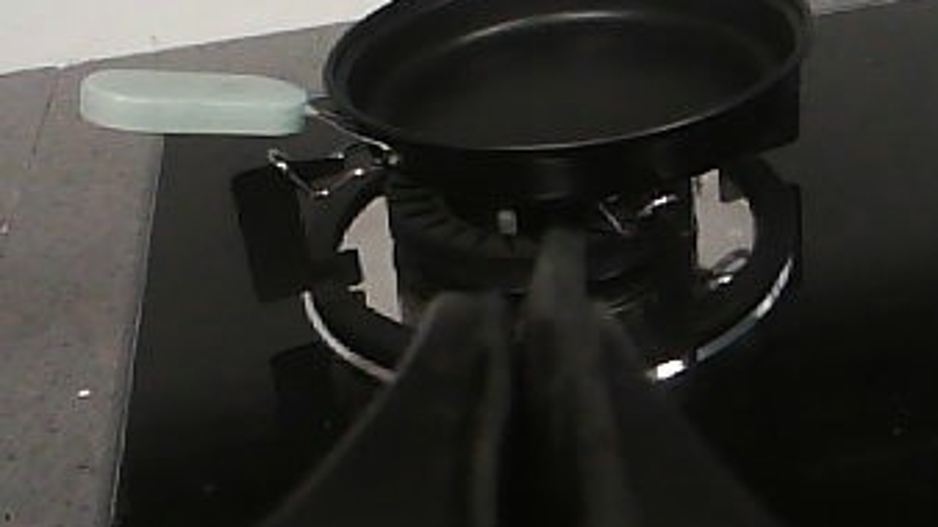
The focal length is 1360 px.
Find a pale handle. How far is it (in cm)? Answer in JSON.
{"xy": [123, 98], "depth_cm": 37.5}
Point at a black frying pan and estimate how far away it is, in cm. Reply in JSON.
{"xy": [578, 76], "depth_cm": 49.9}
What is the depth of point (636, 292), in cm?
44.1
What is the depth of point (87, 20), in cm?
71.1
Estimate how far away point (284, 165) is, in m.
0.445
